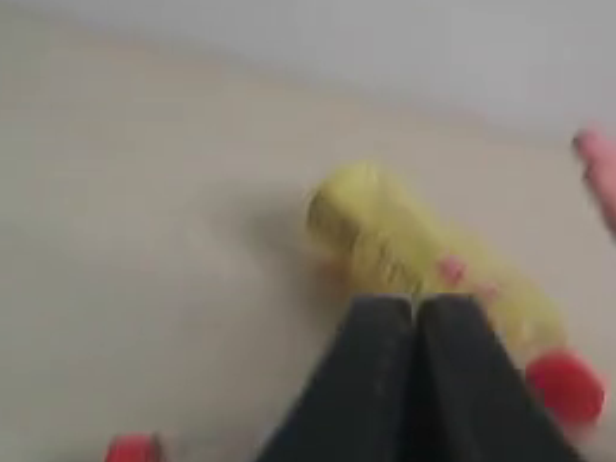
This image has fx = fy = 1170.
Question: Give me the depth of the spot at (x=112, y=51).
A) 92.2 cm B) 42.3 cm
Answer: A

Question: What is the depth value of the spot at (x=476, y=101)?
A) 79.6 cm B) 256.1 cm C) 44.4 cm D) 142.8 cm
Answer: A

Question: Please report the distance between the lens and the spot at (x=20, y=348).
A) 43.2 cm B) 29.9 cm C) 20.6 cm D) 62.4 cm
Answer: D

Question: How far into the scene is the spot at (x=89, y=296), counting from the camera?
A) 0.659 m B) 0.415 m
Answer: A

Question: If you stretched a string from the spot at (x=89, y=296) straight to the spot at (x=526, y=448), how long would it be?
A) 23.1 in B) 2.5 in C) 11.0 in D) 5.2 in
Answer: A

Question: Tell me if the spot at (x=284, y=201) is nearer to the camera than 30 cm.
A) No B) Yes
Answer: A

